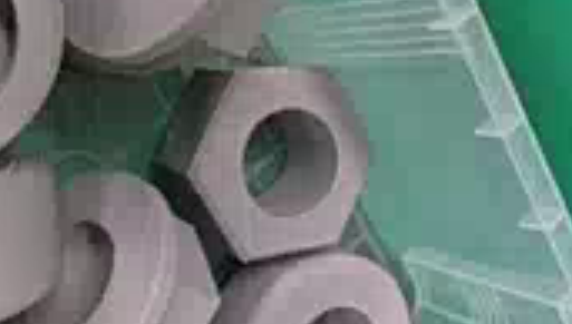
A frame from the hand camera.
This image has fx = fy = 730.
Q1. Where along the depth axis is the point at (282, 188), counting from the camera in millimeters? Roughly is fine.
A1. 373 mm.

Q2. The point at (486, 252) vs the point at (423, 8): how much deeper into the scene is the first in millimeters? Roughly is fine.
A2. 76 mm.

Q3. Check which of the point at (469, 185) and the point at (28, 275) is farther from the camera.
A3. The point at (469, 185).

